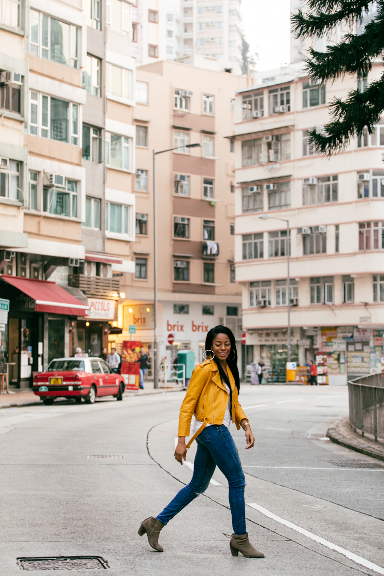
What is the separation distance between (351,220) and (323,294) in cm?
541

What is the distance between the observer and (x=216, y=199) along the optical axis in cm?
6600

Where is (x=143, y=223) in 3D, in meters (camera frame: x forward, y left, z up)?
(61.88, 3.55, 4.70)

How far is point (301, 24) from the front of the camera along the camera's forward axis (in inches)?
653

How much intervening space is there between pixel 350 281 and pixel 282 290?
5.50m

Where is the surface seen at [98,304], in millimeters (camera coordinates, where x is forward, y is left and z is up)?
(40219, 4437, -775)

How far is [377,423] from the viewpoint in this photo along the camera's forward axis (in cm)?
1612

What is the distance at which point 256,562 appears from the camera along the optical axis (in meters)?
6.56

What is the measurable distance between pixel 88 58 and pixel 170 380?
18.4 metres

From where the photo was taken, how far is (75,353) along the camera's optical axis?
3650 cm

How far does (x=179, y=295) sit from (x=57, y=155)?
26407mm

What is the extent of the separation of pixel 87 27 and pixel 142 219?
22626 mm

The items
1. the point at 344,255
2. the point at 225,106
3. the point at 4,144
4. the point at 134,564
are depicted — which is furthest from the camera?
the point at 225,106

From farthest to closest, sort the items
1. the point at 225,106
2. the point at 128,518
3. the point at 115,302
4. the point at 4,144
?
the point at 225,106, the point at 115,302, the point at 4,144, the point at 128,518

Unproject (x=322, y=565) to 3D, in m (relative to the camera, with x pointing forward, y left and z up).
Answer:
(6.48, -1.00, -2.12)

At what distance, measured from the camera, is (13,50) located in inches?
1283

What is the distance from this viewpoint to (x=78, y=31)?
123 feet

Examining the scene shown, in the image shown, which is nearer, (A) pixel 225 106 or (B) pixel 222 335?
(B) pixel 222 335

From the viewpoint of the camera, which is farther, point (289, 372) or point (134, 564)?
point (289, 372)

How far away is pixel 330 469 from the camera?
1316 cm

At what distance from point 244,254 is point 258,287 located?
8.68ft

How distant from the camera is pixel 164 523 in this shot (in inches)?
270

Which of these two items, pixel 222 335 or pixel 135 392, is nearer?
pixel 222 335
